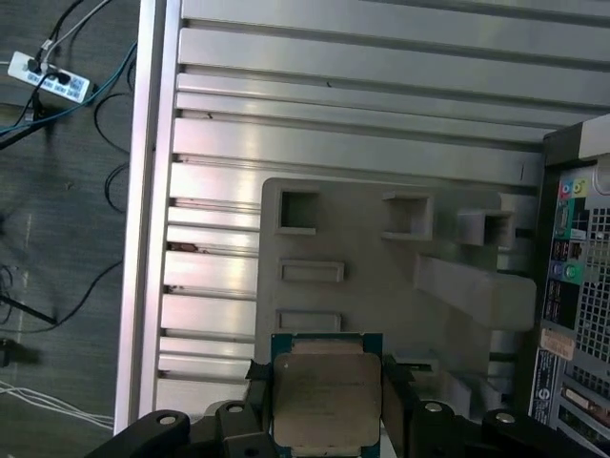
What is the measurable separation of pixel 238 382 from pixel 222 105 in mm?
254

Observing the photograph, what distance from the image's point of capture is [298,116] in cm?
34.0

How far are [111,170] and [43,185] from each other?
0.710 feet

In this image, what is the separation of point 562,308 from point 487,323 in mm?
157

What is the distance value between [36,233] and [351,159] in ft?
3.920

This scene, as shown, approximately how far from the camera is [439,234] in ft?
1.119

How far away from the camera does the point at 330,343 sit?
0.518ft

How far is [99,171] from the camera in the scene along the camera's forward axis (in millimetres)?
1147

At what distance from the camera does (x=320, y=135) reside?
1.118 ft

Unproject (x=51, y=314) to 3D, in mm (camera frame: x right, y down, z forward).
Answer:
(-791, 251, 1175)

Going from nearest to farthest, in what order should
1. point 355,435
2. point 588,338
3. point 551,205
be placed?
point 355,435
point 588,338
point 551,205

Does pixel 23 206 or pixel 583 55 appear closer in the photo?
pixel 583 55

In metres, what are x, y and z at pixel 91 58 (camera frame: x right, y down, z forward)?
(-0.641, -0.533, 1.132)

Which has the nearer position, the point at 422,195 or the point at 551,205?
the point at 422,195

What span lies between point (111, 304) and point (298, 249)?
1.048 metres

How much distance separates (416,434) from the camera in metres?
0.102

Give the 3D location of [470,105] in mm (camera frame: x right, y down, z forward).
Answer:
(153, -118, 343)

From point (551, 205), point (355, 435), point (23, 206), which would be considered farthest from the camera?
point (23, 206)

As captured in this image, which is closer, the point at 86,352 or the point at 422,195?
the point at 422,195

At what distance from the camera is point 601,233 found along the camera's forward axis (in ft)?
0.920

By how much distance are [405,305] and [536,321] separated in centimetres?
11.7

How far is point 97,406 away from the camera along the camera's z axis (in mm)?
1200

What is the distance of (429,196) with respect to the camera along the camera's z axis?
300 millimetres
